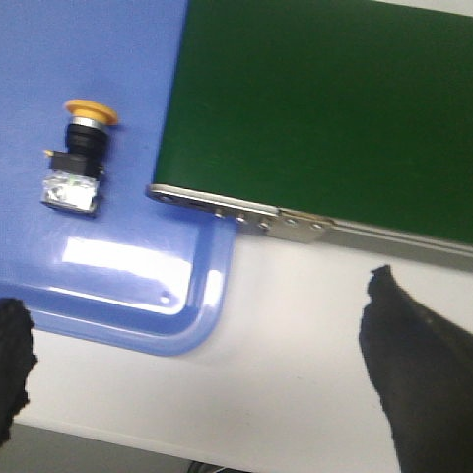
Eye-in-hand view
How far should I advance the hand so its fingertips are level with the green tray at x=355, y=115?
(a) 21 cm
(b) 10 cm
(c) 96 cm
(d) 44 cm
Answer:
(a) 21 cm
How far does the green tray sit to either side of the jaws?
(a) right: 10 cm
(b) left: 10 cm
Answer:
(a) right: 10 cm
